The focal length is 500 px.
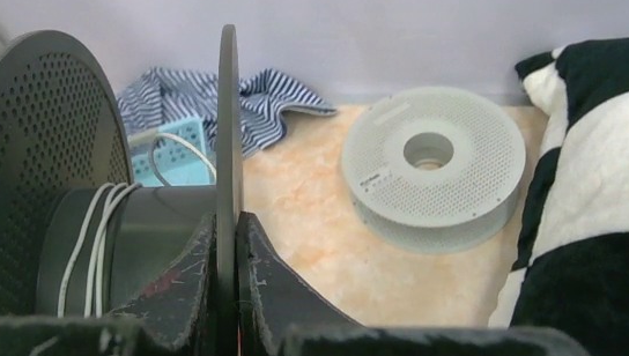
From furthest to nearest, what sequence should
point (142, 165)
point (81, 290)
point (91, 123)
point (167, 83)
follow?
1. point (167, 83)
2. point (142, 165)
3. point (91, 123)
4. point (81, 290)

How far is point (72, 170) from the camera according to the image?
0.174m

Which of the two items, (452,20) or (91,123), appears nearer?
(91,123)

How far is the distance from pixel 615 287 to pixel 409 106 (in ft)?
1.075

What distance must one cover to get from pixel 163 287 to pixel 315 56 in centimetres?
68.4

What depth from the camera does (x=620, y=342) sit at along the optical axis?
34.5 centimetres

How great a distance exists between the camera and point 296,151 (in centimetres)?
72.0

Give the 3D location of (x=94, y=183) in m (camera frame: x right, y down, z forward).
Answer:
(-0.088, 0.002, 0.191)

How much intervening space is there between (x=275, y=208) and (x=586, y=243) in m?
0.370

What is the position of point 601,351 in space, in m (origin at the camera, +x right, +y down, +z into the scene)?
(0.181, 0.110, 0.348)

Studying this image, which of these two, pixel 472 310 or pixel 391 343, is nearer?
pixel 391 343

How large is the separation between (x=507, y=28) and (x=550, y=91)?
0.098m

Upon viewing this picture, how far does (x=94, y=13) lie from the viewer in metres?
0.745

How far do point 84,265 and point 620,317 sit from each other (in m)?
0.341

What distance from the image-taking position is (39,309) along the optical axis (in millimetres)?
147

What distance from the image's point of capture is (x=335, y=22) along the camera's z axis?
2.247 ft

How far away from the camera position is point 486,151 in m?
0.581

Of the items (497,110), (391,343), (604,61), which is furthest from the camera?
(497,110)

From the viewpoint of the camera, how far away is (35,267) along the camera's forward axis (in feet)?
0.488

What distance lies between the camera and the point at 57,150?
0.163m

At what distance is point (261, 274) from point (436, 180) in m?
0.497

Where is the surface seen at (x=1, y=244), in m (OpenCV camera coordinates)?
(-0.088, 0.019, 0.131)

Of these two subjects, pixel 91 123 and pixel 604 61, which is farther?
pixel 604 61
